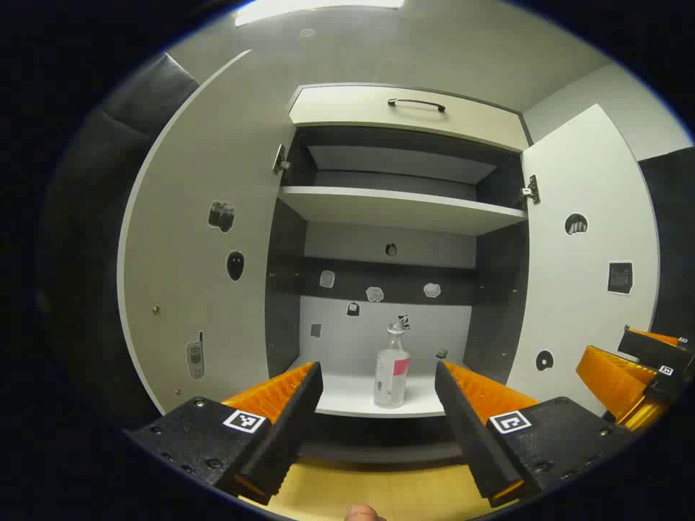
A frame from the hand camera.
- Which object has the greater depth, the point at (196, 181) or the open cabinet located at (399, 210)?
- The open cabinet located at (399, 210) is the more distant one.
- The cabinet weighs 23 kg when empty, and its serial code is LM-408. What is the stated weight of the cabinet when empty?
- 23 kg
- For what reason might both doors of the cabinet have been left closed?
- The cabinet doors are open, not closed.
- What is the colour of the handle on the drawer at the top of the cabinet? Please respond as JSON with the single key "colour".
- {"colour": "black"}
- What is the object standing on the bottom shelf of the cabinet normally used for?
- It is normally used for holding liquids.
- Which has more distance from the camera: the point at (441, 242) or the dark handle located at (418, 103)?
- Farther: the point at (441, 242)
